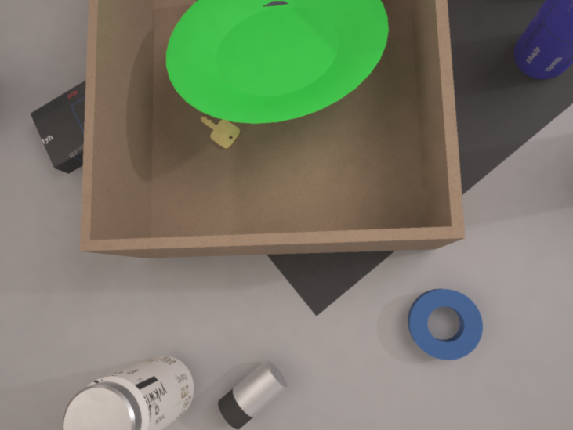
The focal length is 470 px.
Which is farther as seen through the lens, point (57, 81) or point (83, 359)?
point (57, 81)

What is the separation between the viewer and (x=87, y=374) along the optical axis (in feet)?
1.594

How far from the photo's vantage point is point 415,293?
45.2cm

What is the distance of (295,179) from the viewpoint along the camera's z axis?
0.480 m

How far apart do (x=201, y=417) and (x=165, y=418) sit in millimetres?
79

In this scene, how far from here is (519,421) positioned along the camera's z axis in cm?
42.4

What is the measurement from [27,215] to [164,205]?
0.164 m

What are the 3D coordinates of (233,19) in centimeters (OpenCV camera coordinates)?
(-5.3, -19.3, 46.2)

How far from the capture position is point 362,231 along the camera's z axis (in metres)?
0.348

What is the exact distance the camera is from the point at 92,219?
15.07 inches

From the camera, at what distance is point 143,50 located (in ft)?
1.633

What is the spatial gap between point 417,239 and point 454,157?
2.60 inches

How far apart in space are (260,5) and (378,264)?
282 mm

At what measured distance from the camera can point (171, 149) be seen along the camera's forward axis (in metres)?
0.504

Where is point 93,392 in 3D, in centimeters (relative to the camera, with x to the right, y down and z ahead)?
(-14.6, 13.4, 34.8)

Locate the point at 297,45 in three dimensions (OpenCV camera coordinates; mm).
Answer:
(10, -158, 434)

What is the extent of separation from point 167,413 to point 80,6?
46.8 cm

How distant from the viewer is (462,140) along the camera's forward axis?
1.527 ft

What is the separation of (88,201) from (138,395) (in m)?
0.161
